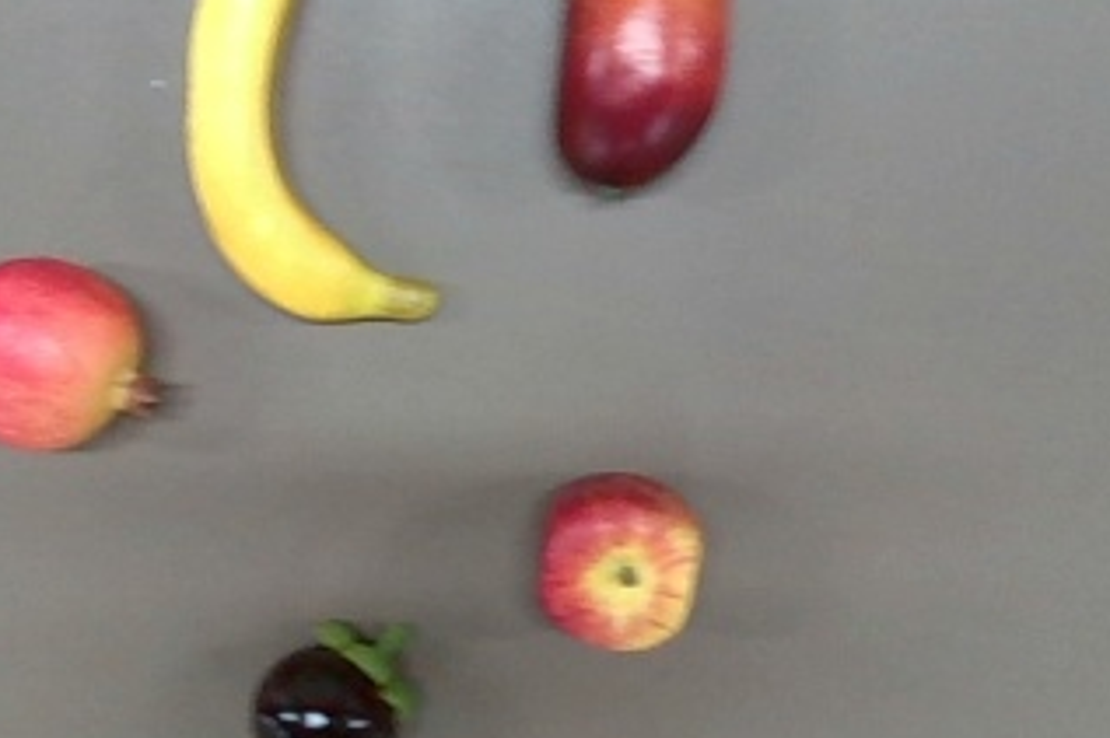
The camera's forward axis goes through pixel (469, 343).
Operator: Compute the position of the banana relative to the camera in centimetres. Axis convention: x forward, y left, z up.
Robot: [54.2, 7.8, 4.0]
Operator: position of the apple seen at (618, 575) wrt camera, x forward, y left, z up, units centimetres?
Robot: [52.5, -5.7, -8.9]
